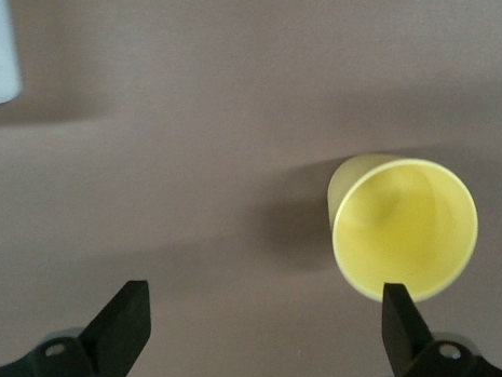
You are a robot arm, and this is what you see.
jaw alignment to the yellow cup @ [402, 212]: 3.3 inches right / 0.4 inches up
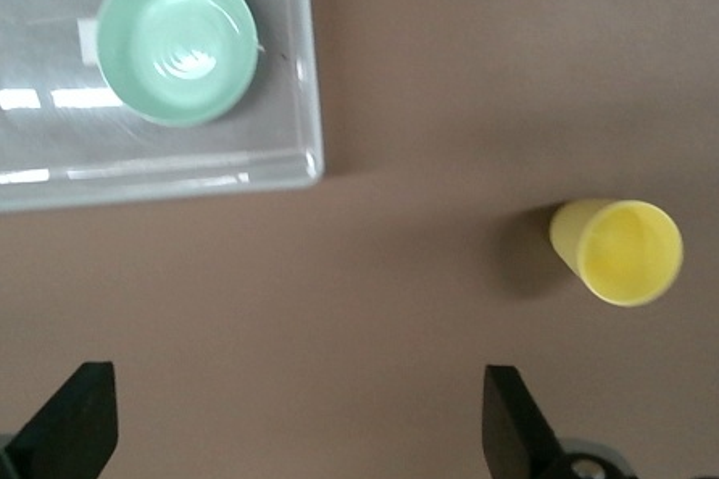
jaw alignment to the mint-green bowl @ [178, 37]: 4.7 inches left / 5.3 inches up
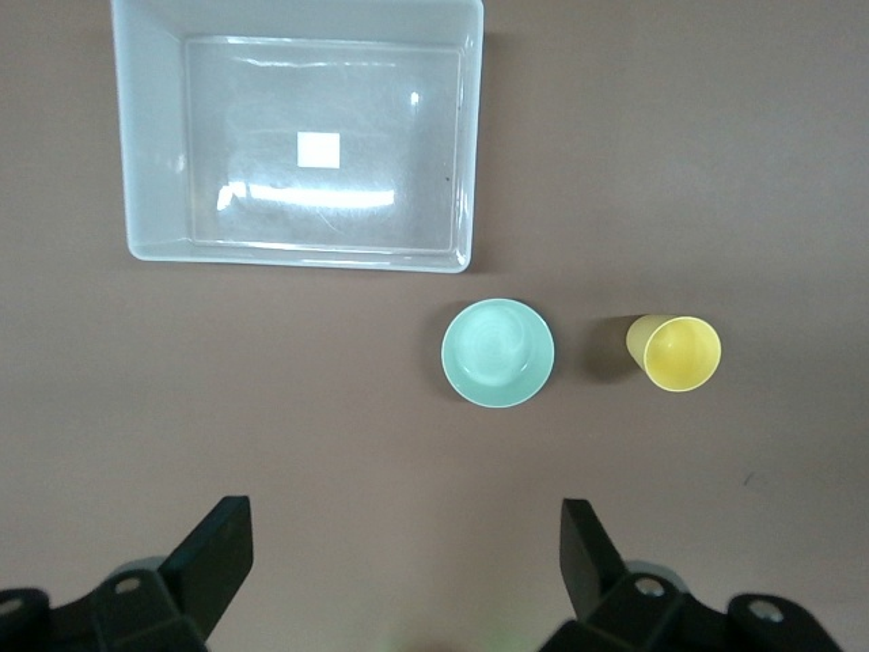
jaw alignment to the mint-green bowl @ [498, 347]: 3.1 inches right / 0.2 inches up
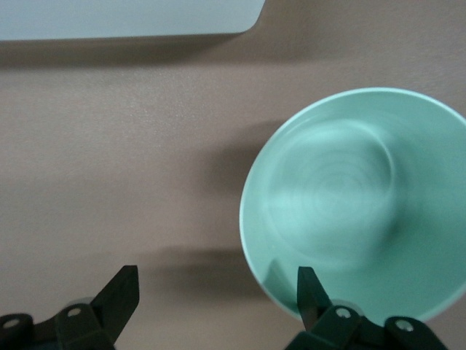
jaw alignment to the mint-green bowl @ [354, 191]: 3.3 inches right / 2.1 inches up
